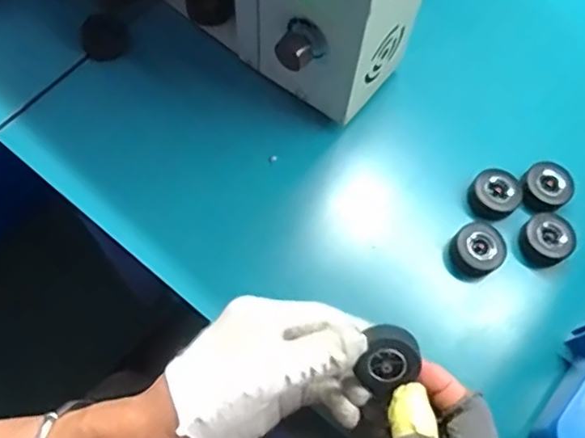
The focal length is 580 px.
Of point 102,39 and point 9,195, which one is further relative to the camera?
point 9,195

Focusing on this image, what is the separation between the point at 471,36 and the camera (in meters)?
0.71

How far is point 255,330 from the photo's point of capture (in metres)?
0.34

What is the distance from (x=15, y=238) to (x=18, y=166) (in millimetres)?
163

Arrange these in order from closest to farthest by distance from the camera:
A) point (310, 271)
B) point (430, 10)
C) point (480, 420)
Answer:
point (480, 420) < point (430, 10) < point (310, 271)

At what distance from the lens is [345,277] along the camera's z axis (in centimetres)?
80.0

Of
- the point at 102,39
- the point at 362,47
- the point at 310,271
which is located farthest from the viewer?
the point at 310,271

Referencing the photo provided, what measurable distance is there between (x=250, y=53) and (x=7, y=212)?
80.5 centimetres

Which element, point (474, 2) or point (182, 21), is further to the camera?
point (474, 2)

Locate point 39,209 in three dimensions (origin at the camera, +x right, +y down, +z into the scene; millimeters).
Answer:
(-496, -18, 1131)

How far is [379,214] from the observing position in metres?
0.80

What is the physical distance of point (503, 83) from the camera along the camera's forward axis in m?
0.72

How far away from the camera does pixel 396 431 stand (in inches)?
12.53

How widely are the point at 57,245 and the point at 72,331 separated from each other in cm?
22.3

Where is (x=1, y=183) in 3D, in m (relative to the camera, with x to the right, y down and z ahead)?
(-0.525, -0.065, 1.040)

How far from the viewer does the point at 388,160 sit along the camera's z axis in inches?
30.81

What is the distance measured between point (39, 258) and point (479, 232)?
100.5 centimetres

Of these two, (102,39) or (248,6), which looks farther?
(102,39)

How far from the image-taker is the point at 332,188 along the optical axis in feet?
2.49

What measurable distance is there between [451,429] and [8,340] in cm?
112.6

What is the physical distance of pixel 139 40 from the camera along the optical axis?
1.588 ft

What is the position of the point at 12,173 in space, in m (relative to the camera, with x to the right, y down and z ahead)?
(-0.508, -0.083, 1.047)

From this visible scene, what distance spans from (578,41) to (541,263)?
0.38m
